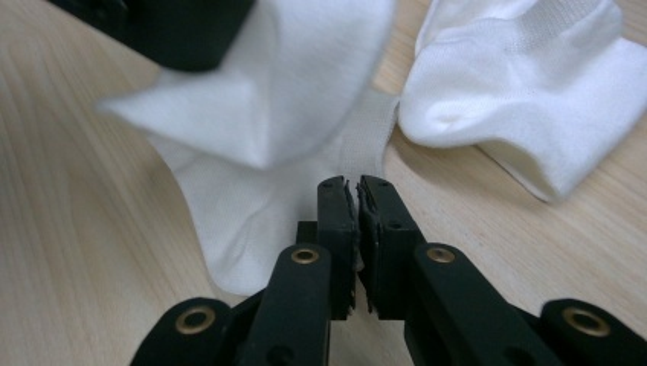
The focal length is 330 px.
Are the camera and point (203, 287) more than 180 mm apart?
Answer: No
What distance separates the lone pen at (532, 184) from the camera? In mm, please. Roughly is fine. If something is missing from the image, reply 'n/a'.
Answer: n/a
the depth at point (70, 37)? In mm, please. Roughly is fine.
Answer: 172
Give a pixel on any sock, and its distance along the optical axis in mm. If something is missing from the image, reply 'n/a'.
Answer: (527, 92), 129 mm
